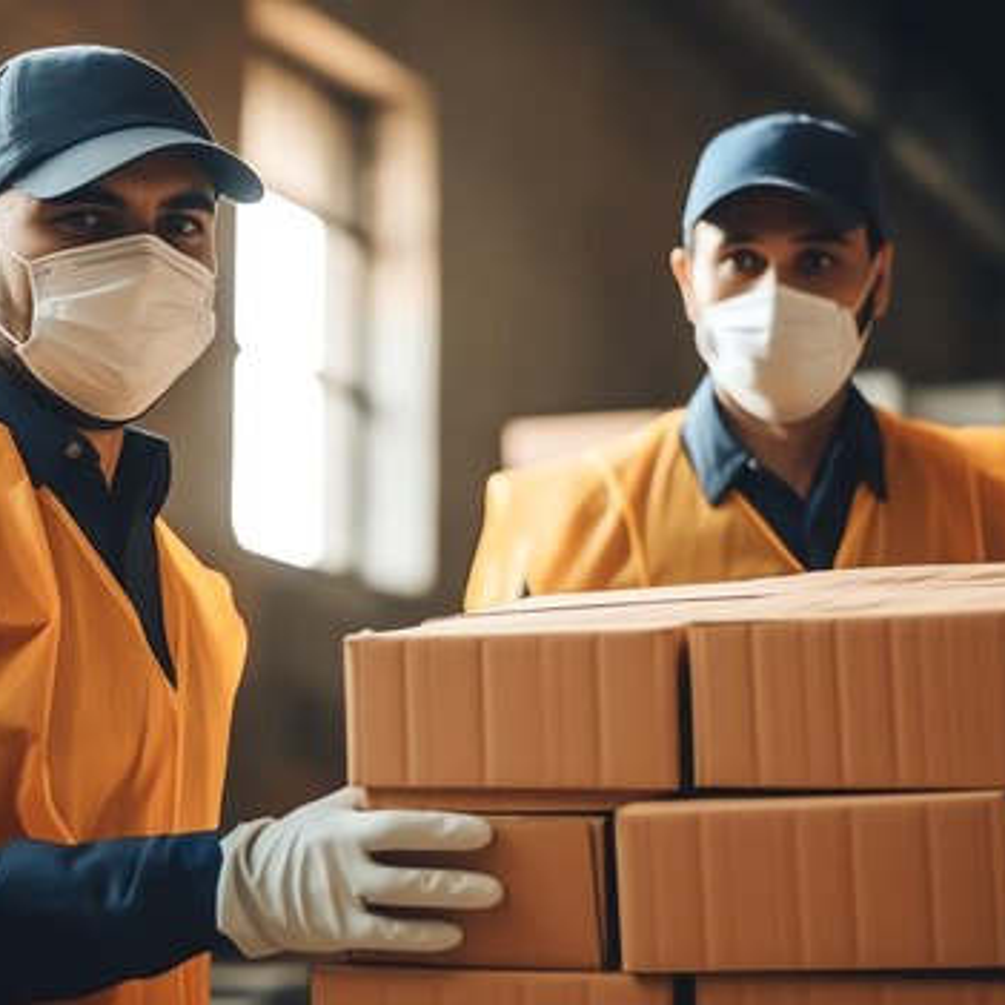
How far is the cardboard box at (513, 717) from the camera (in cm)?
163.4
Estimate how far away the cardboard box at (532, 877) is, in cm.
160.1
